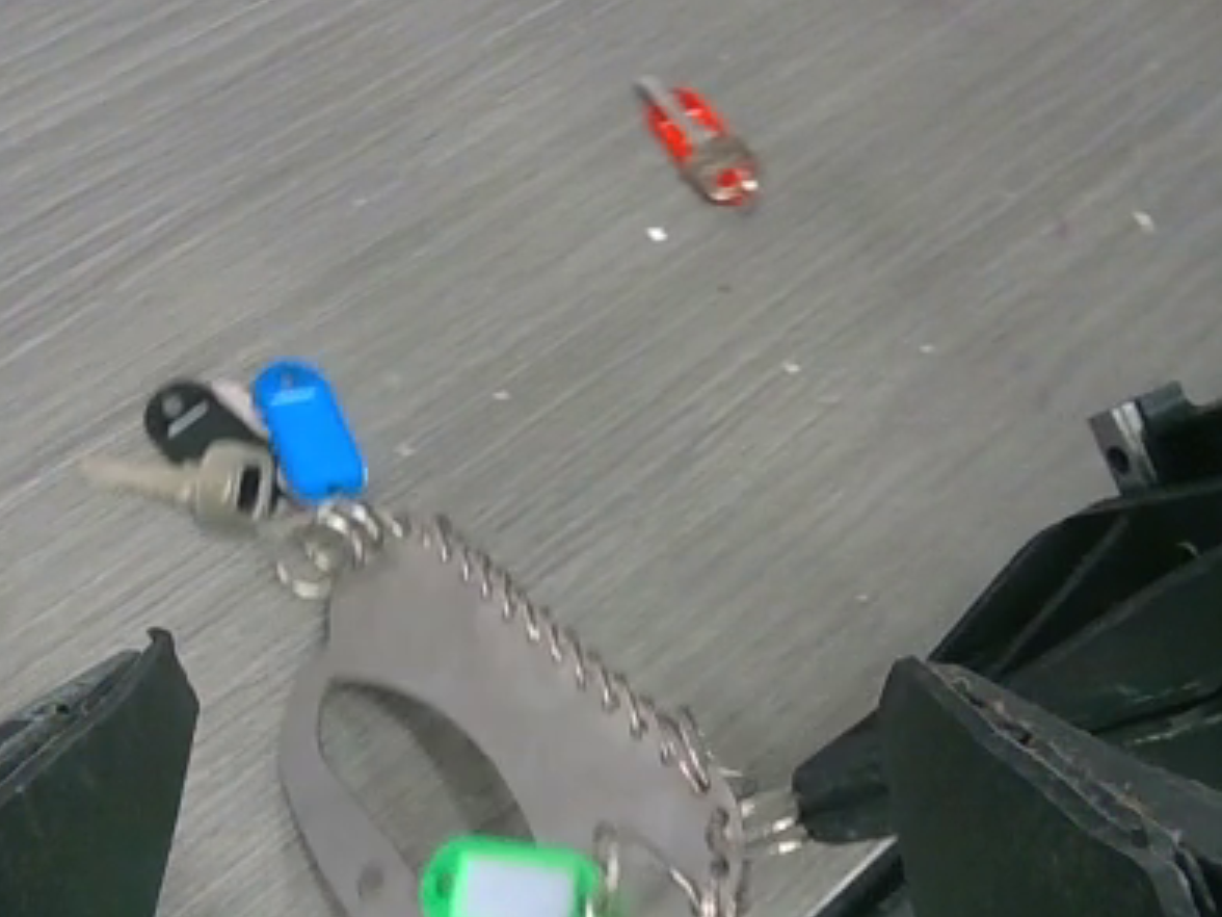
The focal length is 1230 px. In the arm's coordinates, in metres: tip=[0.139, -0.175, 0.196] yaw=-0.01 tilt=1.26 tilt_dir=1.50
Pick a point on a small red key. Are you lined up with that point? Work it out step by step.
Small red key: at (687, 126)
Spot straight below the gripper: (422, 863)
Offset right in the picture ≈ 0.080 m
Offset up in the picture ≈ 0.242 m
Picture right, in the arm's axes = (cos(yaw), sin(yaw)) = (cos(-0.01), sin(-0.01)) = (1.000, -0.010)
Picture up, in the arm's axes = (-sin(yaw), cos(yaw)) = (0.010, 1.000)
Move = offset right * picture right + offset up * picture up = 0.080 * (1.000, -0.010) + 0.242 * (0.010, 1.000) = (0.082, 0.241) m
Target = tip + move = (0.139, -0.175) + (0.082, 0.241) = (0.221, 0.066) m
Distance to move = sqrt(0.082^2 + 0.241^2) = 0.255 m
Lined up (within 0.02 m)? 0.255 >= 0.02, so no
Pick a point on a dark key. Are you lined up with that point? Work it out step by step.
Dark key: at (188, 419)
Spot straight below the gripper: (422, 863)
Offset right in the picture ≈ -0.071 m
Offset up in the picture ≈ 0.120 m
Picture right, in the arm's axes = (cos(yaw), sin(yaw)) = (cos(-0.01), sin(-0.01)) = (1.000, -0.010)
Picture up, in the arm's axes = (-sin(yaw), cos(yaw)) = (0.010, 1.000)
Move = offset right * picture right + offset up * picture up = -0.071 * (1.000, -0.010) + 0.120 * (0.010, 1.000) = (-0.070, 0.121) m
Target = tip + move = (0.139, -0.175) + (-0.070, 0.121) = (0.069, -0.054) m
Distance to move = sqrt((-0.070)^2 + 0.121^2) = 0.140 m
Lined up (within 0.02 m)? 0.140 >= 0.02, so no
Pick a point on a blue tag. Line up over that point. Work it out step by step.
Blue tag: at (313, 444)
Spot straight below the gripper: (422, 863)
Offset right in the picture ≈ -0.035 m
Offset up in the picture ≈ 0.111 m
Picture right, in the arm's axes = (cos(yaw), sin(yaw)) = (cos(-0.01), sin(-0.01)) = (1.000, -0.010)
Picture up, in the arm's axes = (-sin(yaw), cos(yaw)) = (0.010, 1.000)
Move = offset right * picture right + offset up * picture up = -0.035 * (1.000, -0.010) + 0.111 * (0.010, 1.000) = (-0.034, 0.111) m
Target = tip + move = (0.139, -0.175) + (-0.034, 0.111) = (0.105, -0.064) m
Distance to move = sqrt((-0.034)^2 + 0.111^2) = 0.116 m
Lined up already (within 0.02 m)? 0.116 >= 0.02, so no
